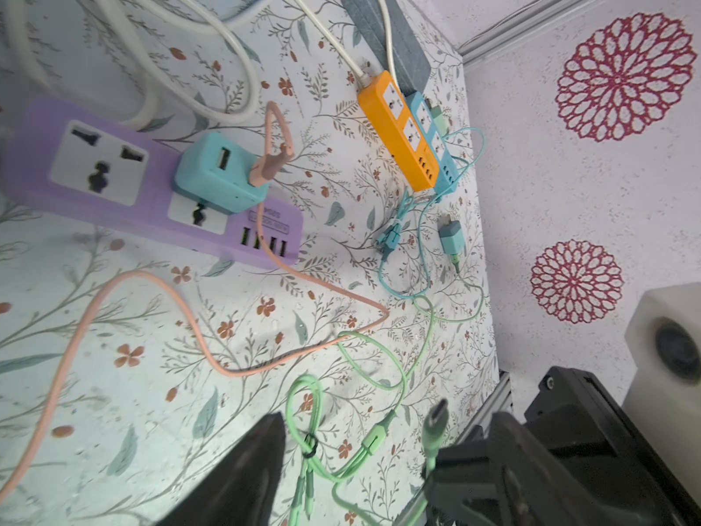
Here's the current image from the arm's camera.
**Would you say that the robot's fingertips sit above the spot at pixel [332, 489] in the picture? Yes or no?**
yes

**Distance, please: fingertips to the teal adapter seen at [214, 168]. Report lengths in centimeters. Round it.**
16 centimeters

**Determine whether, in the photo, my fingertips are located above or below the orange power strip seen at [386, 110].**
below

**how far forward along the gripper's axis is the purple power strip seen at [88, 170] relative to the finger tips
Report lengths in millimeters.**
92 millimeters

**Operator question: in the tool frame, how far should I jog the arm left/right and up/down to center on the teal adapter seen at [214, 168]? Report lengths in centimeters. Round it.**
left: 10 centimeters; up: 6 centimeters

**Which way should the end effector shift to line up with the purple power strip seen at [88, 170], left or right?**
left

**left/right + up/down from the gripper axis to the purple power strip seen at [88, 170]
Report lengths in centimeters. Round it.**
left: 16 centimeters; up: 6 centimeters

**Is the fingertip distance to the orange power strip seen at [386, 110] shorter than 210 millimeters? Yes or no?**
no

